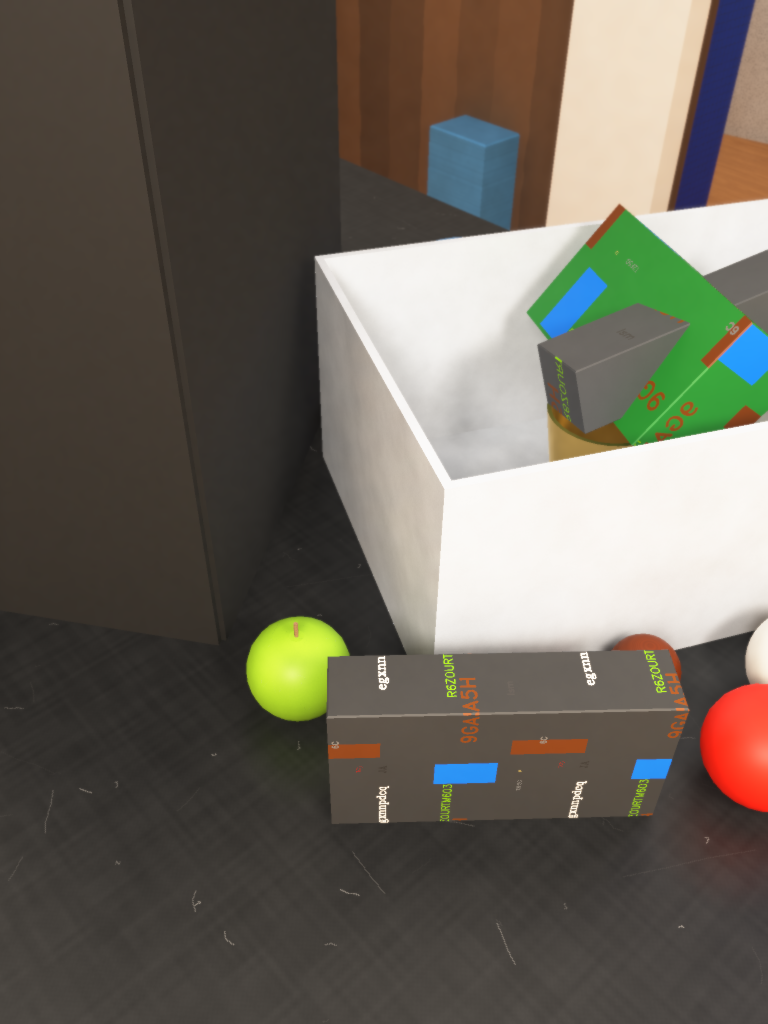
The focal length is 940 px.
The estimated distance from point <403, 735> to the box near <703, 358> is 27.6 cm.
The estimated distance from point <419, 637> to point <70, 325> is 25.7 cm.
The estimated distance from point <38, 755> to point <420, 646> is 22.7 cm.
